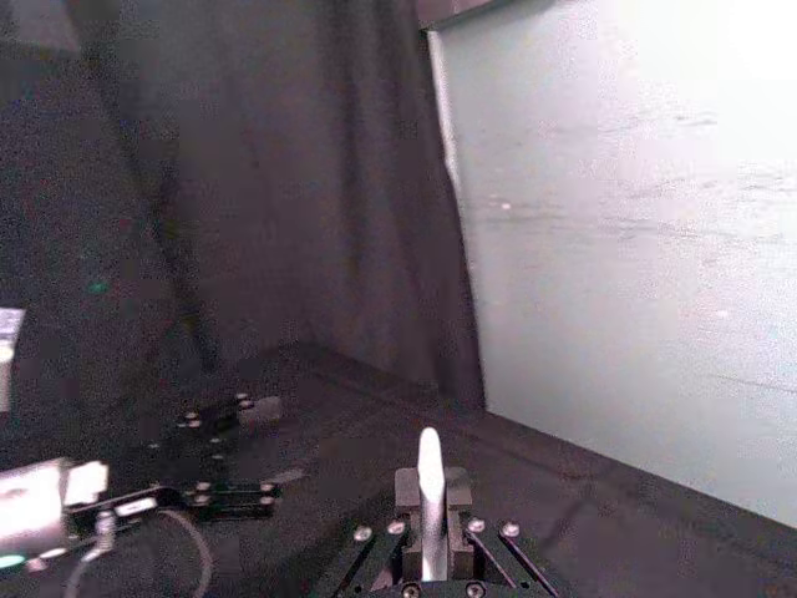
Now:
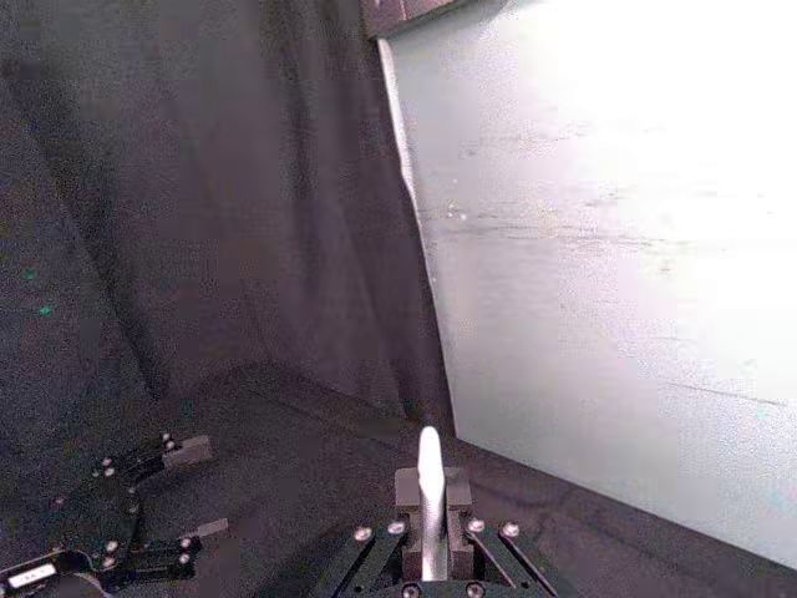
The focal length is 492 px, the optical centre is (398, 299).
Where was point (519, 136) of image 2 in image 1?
[566, 128]
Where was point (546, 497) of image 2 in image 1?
[588, 470]
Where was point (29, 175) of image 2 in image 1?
[103, 158]
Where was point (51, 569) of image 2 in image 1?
[151, 502]
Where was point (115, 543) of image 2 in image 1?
[206, 484]
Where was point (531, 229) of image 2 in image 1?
[573, 220]
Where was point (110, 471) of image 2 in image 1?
[195, 423]
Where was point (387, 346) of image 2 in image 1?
[426, 331]
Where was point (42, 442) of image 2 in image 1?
[108, 407]
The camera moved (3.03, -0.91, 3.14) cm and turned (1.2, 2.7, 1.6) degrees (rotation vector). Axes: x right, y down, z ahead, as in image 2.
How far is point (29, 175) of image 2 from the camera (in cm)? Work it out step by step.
In image 1: (103, 158)
Lens distortion: small
Without the rotation = (103, 158) rotated by (-1.2, -2.7, -1.6) degrees = (69, 174)
Disparity in x = 69 - 29 = 40 px
Pixels from centre = 69 - 398 = -329 px
Depth = (focal length * move right - pixels from centre * move ahead) / disparity = (492 * 3.03 - (-329) * 3.14) / 40 = (1490.76 - (-1033.06)) / 40 = 2523.82 / 40 = 63.1 cm
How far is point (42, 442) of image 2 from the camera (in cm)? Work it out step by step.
In image 1: (108, 407)
Lens distortion: small
Without the rotation = (108, 407) rotated by (-1.2, -2.7, -1.6) degrees = (78, 430)
Disparity in x = 78 - 42 = 36 px
Pixels from centre = 78 - 398 = -320 px
Depth = (focal length * move right - pixels from centre * move ahead) / disparity = (492 * 3.03 - (-320) * 3.14) / 36 = (1490.76 - (-1004.8)) / 36 = 2495.56 / 36 = 69.3 cm
